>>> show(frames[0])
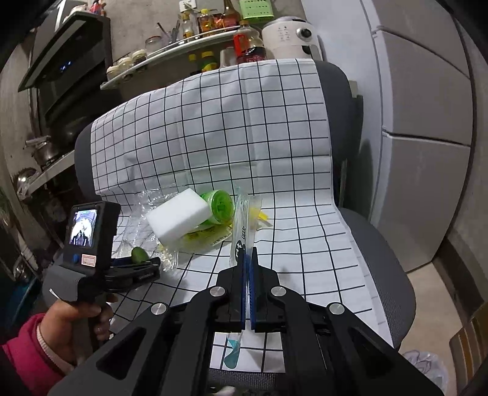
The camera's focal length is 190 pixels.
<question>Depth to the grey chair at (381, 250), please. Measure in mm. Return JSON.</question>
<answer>{"result_mm": 244}</answer>
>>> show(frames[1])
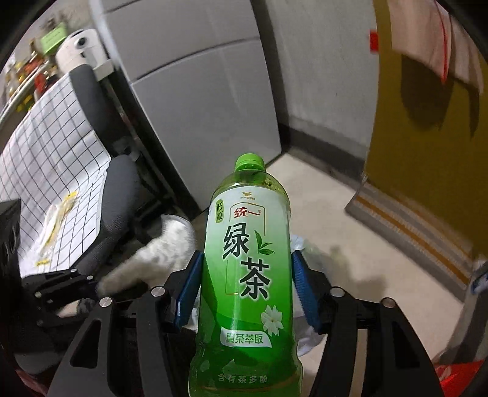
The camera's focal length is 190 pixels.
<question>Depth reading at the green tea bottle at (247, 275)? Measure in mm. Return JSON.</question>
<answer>{"result_mm": 91}</answer>
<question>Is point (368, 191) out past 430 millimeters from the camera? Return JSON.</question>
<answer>{"result": true}</answer>
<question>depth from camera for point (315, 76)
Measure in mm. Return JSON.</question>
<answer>{"result_mm": 554}</answer>
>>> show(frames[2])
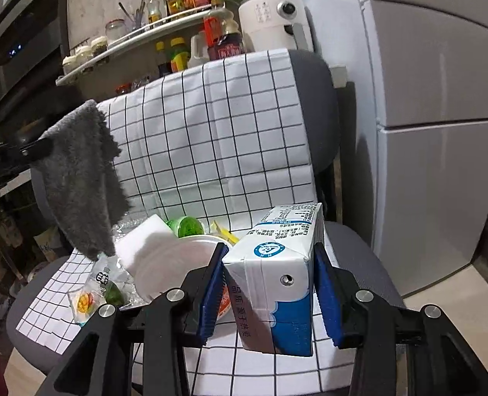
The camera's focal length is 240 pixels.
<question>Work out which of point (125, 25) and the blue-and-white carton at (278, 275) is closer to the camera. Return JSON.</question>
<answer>{"result": "blue-and-white carton at (278, 275)"}</answer>
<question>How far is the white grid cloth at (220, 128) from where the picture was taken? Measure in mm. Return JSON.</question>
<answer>{"result_mm": 447}</answer>
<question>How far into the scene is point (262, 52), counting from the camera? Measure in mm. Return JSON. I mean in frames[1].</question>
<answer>{"result_mm": 531}</answer>
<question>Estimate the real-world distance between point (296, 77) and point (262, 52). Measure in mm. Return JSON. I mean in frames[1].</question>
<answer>{"result_mm": 177}</answer>
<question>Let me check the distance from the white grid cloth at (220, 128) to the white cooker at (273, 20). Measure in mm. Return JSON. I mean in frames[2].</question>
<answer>{"result_mm": 417}</answer>
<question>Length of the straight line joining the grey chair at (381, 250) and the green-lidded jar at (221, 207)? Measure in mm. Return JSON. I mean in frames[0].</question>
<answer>{"result_mm": 298}</answer>
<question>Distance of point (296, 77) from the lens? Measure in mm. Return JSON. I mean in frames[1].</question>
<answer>{"result_mm": 620}</answer>
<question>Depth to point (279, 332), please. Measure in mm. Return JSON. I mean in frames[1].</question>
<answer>{"result_mm": 76}</answer>
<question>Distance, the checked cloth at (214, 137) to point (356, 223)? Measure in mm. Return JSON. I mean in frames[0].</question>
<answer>{"result_mm": 346}</answer>
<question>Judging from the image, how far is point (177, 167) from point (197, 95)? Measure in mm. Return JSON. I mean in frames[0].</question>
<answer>{"result_mm": 179}</answer>
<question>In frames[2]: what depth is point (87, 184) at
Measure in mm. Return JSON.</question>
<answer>{"result_mm": 227}</answer>
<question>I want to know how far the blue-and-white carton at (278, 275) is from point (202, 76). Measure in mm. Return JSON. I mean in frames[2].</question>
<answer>{"result_mm": 455}</answer>
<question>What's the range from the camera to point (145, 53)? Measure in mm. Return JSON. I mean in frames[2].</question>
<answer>{"result_mm": 764}</answer>
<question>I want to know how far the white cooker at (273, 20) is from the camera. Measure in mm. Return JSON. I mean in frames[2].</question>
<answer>{"result_mm": 552}</answer>
